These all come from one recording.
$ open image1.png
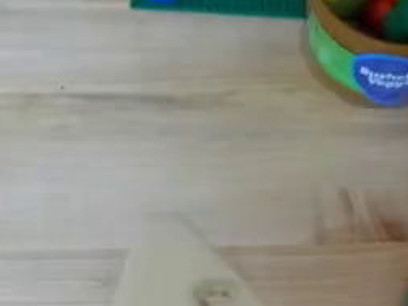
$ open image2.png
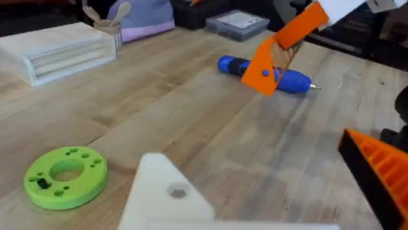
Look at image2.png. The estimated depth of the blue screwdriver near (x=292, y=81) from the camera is 22.8 inches.
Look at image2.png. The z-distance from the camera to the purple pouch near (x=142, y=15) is 29.0 inches.
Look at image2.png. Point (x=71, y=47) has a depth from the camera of 22.2 inches.
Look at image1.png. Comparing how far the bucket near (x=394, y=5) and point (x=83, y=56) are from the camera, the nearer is the bucket near (x=394, y=5).
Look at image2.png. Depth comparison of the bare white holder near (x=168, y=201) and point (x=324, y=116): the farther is point (x=324, y=116).
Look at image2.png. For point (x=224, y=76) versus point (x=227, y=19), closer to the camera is point (x=224, y=76).
